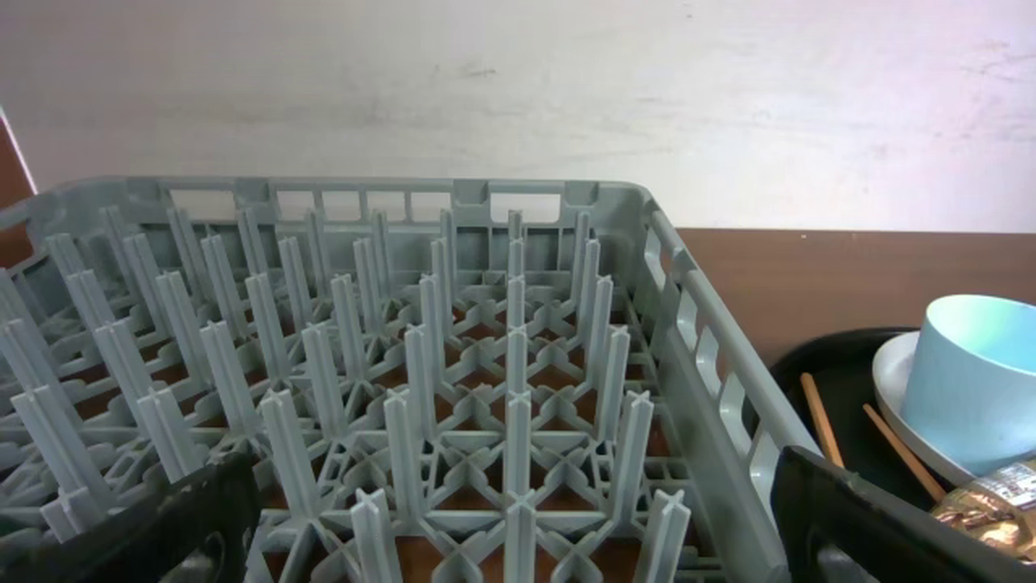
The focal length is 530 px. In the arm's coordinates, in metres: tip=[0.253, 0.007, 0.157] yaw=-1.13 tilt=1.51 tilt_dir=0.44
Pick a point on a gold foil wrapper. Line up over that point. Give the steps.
Gold foil wrapper: at (988, 509)
Spot straight below the gripper: below the picture
Offset right in the picture ~ 0.244 m
Offset up in the picture ~ 0.112 m
Picture right, in the arm's axes = (cos(yaw), sin(yaw)) = (cos(-1.13), sin(-1.13)) = (0.427, -0.904)
Picture up, in the arm's axes = (-sin(yaw), cos(yaw)) = (0.904, 0.427)
Move = offset right * picture right + offset up * picture up = 0.244 * (0.427, -0.904) + 0.112 * (0.904, 0.427) = (0.205, -0.173) m
Goal = tip + move = (0.253, 0.007) + (0.205, -0.173) = (0.458, -0.166) m
Length of the move = sqrt(0.205**2 + (-0.173)**2) = 0.268 m
Lined up already (within 0.02 m)? 0.268 >= 0.02, so no
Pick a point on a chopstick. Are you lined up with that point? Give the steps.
Chopstick: at (936, 493)
Spot straight below the gripper: below the picture
Offset right in the picture ~ 0.241 m
Offset up in the picture ~ 0.135 m
Picture right, in the arm's axes = (cos(yaw), sin(yaw)) = (cos(-1.13), sin(-1.13)) = (0.427, -0.904)
Picture up, in the arm's axes = (-sin(yaw), cos(yaw)) = (0.904, 0.427)
Move = offset right * picture right + offset up * picture up = 0.241 * (0.427, -0.904) + 0.135 * (0.904, 0.427) = (0.225, -0.160) m
Goal = tip + move = (0.253, 0.007) + (0.225, -0.160) = (0.478, -0.153) m
Length of the move = sqrt(0.225**2 + (-0.160)**2) = 0.276 m
Lined up (within 0.02 m)? 0.276 >= 0.02, so no
